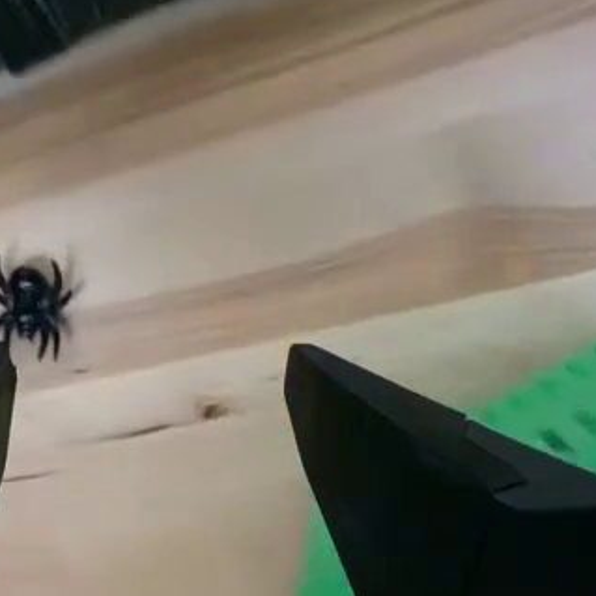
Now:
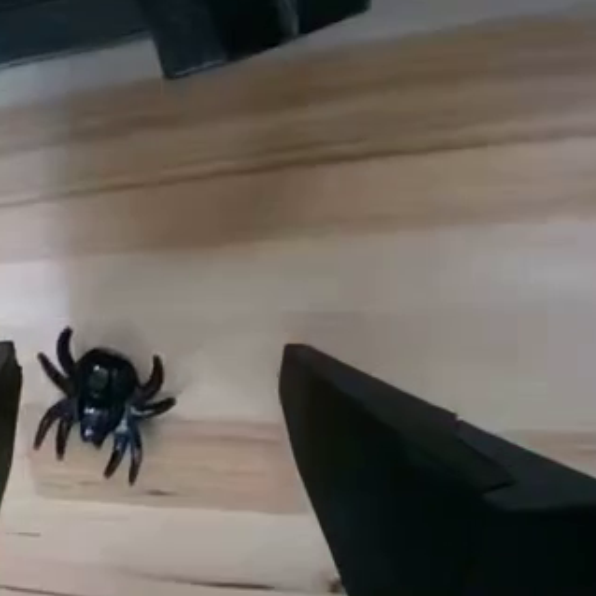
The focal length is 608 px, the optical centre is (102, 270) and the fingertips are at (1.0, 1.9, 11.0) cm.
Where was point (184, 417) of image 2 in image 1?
[87, 307]
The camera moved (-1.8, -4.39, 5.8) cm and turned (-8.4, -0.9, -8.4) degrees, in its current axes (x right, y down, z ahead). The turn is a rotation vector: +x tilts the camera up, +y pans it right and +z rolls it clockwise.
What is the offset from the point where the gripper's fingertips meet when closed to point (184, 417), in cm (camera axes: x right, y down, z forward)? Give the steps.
In image 1: (87, 307)
Lens distortion: small
Without the rotation = (87, 307) rotated by (8.4, 0.9, 8.4) degrees = (98, 216)
Shift in y = 216 − 417 = -201 px
Pixels from centre = 216 − 270 = -54 px
Depth = (focal length × move down − pixels from centre × move ahead) / shift = (608 × (-4.39) − (-54) × 5.8) / (-201) = (-2669.12 − (-313.2)) / (-201) = -2355.92 / (-201) = 11.7 cm
Right of the camera = (x − centre x) × depth / focal length = (184 − 102) × 11.7 / 608 = 1.6 cm
Down from the camera = (y − centre y) × depth / focal length = (417 − 270) × 11.7 / 608 = 2.8 cm
From the fingertips = (right, down, depth) − fingertips = (1.6, 2.8, 11.7) − (1.0, 1.9, 11.0) = (0.6, 0.9, 0.7) cm
Between the fingers? maybe
